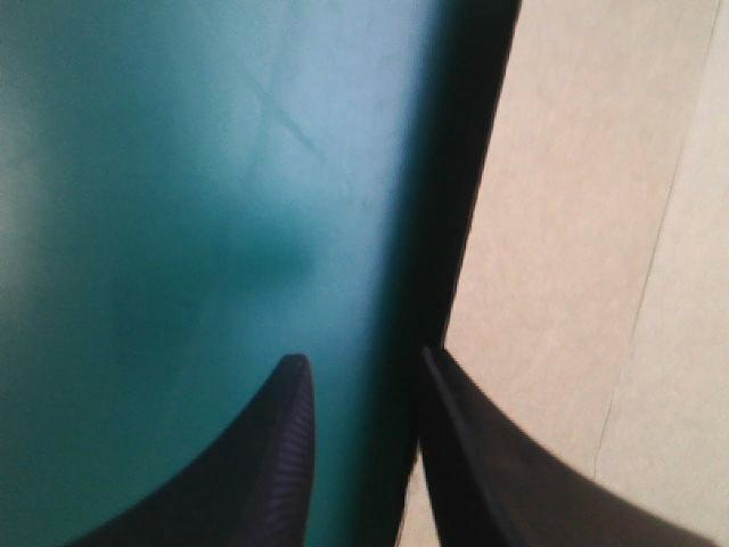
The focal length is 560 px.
Question: How far apart are the point at 138,398 and the point at 105,30 in real space, point to point? [mm]
Answer: 109

Question: Work out how far the point at 155,123 is from the camera's viewpoint. [mm]
Answer: 165

Question: Depth reading at the point at 43,441? [mm]
Answer: 171

Question: What's the depth to the point at 105,30? [mm]
Answer: 158

Question: I'd like the distance from the camera to the point at 384,423. [mm]
Answer: 202

Question: Please tell me the depth of the point at 138,398 as seen from the camera. [mm]
Answer: 176

